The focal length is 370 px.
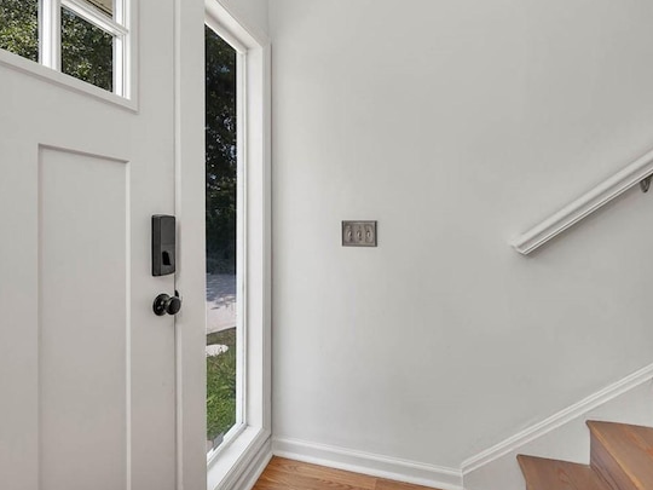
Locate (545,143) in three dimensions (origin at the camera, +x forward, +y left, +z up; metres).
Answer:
(1.36, -0.82, 0.38)

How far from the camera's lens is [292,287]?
5.59 ft

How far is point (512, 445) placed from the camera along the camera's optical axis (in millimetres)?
1416

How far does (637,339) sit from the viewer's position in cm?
130

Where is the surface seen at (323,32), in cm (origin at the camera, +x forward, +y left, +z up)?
(161, 1, 93)

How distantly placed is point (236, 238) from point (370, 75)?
90 centimetres

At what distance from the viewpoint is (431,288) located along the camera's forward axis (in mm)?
1507

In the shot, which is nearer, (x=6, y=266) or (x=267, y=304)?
(x=6, y=266)

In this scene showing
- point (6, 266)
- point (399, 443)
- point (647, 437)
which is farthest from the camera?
point (399, 443)

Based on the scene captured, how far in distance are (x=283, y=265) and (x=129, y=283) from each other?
0.83 meters

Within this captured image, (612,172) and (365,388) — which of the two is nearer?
(612,172)

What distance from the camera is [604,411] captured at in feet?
4.35

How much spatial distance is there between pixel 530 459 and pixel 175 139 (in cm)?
168

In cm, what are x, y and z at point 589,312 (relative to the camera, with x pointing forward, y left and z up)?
(134, -98, -25)

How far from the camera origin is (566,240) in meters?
1.35

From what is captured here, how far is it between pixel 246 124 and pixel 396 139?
26.1 inches

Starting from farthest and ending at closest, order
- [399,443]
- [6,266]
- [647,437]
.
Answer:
[399,443] > [647,437] > [6,266]

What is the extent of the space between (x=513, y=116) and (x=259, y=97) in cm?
105

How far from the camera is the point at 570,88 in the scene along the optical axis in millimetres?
1330

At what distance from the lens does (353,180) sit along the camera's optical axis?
1586 millimetres

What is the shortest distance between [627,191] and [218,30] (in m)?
1.62

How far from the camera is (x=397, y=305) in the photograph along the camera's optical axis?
1.55 metres

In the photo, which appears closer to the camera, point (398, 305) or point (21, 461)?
point (21, 461)
